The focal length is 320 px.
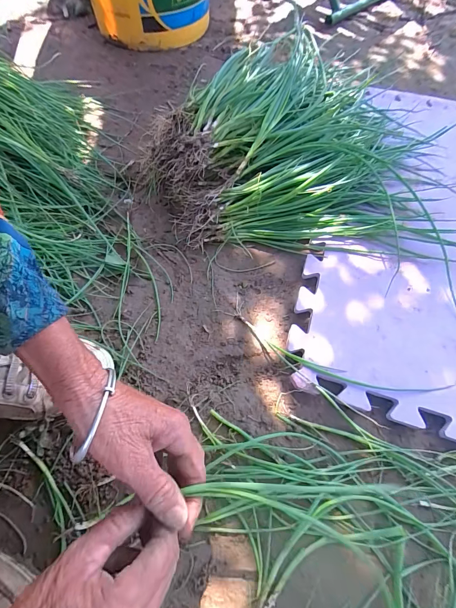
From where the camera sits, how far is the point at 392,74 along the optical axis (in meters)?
0.644

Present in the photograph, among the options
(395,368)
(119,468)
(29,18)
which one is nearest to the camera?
(119,468)

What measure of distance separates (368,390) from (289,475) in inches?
4.94

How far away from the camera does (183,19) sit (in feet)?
2.108

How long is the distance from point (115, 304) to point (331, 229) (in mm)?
318

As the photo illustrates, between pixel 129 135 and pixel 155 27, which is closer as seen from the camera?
pixel 129 135

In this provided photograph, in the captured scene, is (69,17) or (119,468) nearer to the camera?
(119,468)

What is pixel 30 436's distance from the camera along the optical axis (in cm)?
35.1

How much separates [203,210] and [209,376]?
0.221 metres

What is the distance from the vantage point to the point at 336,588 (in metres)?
0.321

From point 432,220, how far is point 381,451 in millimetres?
304

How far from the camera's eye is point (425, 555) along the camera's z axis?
1.094ft

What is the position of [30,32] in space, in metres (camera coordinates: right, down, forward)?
(-0.468, -0.645, 0.701)

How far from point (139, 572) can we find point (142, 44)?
2.845 ft

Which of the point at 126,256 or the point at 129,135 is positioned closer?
the point at 126,256

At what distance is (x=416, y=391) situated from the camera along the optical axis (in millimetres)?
377

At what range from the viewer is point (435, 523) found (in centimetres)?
33.9

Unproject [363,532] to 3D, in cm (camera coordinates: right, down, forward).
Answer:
(13.0, 21.8, 33.4)

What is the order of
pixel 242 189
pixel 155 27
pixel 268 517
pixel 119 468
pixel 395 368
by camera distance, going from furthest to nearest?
pixel 155 27
pixel 242 189
pixel 395 368
pixel 268 517
pixel 119 468

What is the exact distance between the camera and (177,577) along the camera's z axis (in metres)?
0.322

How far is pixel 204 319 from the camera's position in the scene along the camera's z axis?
0.429m

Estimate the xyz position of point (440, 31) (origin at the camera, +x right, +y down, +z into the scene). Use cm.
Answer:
(46.9, -60.5, 68.9)

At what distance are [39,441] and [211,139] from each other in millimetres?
413
